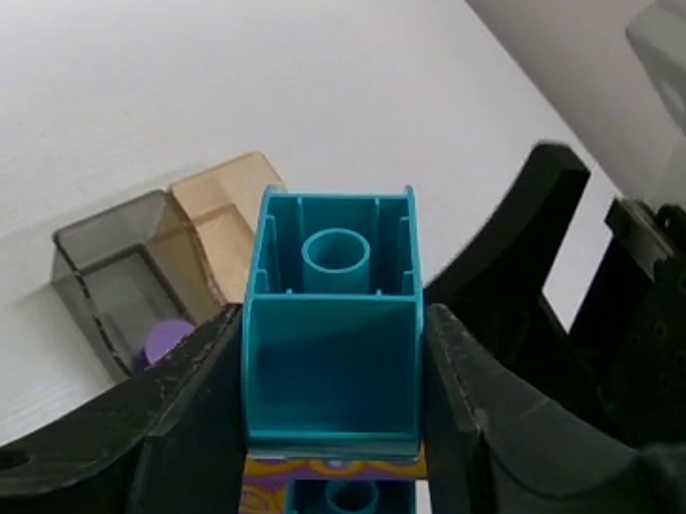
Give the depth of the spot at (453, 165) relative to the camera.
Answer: about 0.70 m
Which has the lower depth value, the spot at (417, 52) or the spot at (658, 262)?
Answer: the spot at (658, 262)
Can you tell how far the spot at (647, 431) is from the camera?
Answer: about 0.19 m
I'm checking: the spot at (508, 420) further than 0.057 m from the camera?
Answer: yes
